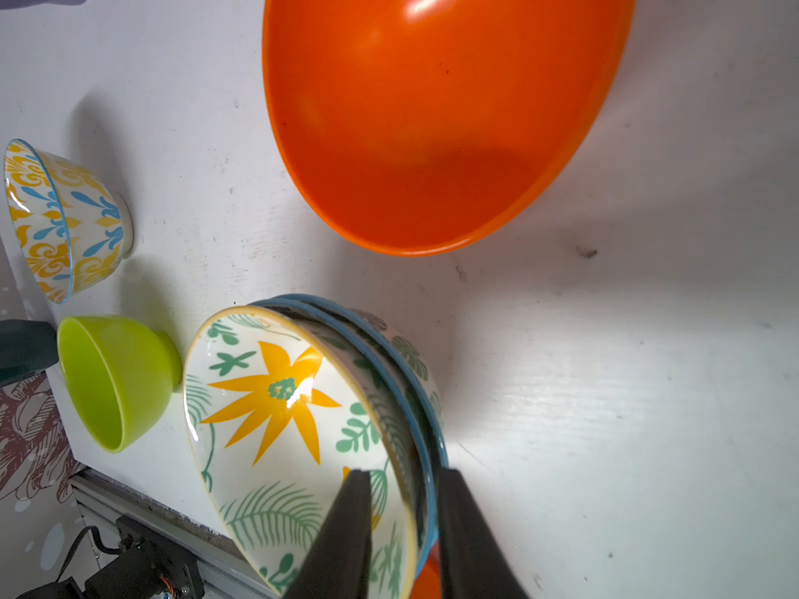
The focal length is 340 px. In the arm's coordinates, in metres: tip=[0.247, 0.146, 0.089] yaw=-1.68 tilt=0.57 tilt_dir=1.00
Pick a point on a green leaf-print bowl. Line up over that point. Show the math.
Green leaf-print bowl: pixel (275, 398)
Going straight down, the gripper lands at: (410, 477)
Offset right in the image ≈ -0.095 m
Offset up in the image ≈ -0.016 m (measured parallel to the ground, though from here the point appears above the landing spot)
Image right, in the arm's axes = (cos(yaw), sin(yaw)) = (cos(-1.68), sin(-1.68)) = (-0.109, -0.994)
Image up, in the arm's axes = (-sin(yaw), cos(yaw)) = (0.994, -0.109)
Move = offset right * image right + offset up * image up = -0.095 * (-0.109, -0.994) + (-0.016) * (0.994, -0.109) = (-0.006, 0.096) m
Target = tip + move = (0.247, 0.146) + (-0.006, 0.096) = (0.241, 0.242) m
Distance to move = sqrt((-0.006)^2 + 0.096^2) = 0.096 m
Lined up already (within 0.02 m)? 0.096 >= 0.02, so no
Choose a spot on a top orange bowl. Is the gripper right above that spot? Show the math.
Top orange bowl: pixel (435, 103)
Going straight down, the gripper lands at: (410, 477)
Offset right in the image ≈ -0.022 m (measured parallel to the ground, though from here the point appears right of the landing spot)
Offset up in the image ≈ 0.112 m
Image right, in the arm's axes = (cos(yaw), sin(yaw)) = (cos(-1.68), sin(-1.68)) = (-0.109, -0.994)
Image up, in the arm's axes = (-sin(yaw), cos(yaw)) = (0.994, -0.109)
Move = offset right * image right + offset up * image up = -0.022 * (-0.109, -0.994) + 0.112 * (0.994, -0.109) = (0.114, 0.010) m
Target = tip + move = (0.247, 0.146) + (0.114, 0.010) = (0.361, 0.156) m
Distance to move = sqrt(0.114^2 + 0.010^2) = 0.114 m
Lined up (within 0.02 m)? 0.114 >= 0.02, so no
